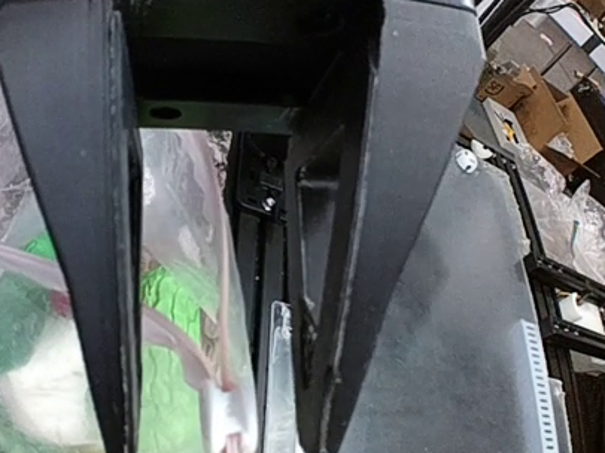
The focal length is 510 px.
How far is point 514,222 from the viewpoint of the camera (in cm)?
82.1

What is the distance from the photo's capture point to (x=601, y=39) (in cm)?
61.6

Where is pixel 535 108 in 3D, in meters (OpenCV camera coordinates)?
(1.597, -0.776, 3.172)

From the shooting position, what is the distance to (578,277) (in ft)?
2.632

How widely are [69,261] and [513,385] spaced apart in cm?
64.7

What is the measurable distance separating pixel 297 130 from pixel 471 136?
832 millimetres

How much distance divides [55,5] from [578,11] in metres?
0.754

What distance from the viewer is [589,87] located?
3.352 meters

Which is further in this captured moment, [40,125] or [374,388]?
[374,388]

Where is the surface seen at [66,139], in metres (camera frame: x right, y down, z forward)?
(-0.033, -0.012, 0.066)

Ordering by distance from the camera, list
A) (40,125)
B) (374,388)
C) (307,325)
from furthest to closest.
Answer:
(374,388)
(307,325)
(40,125)

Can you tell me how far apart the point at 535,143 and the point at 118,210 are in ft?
11.562

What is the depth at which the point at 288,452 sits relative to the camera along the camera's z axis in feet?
1.314

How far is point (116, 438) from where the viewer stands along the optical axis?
7.7cm

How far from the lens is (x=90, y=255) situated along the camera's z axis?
0.229 ft

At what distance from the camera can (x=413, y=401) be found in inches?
19.75
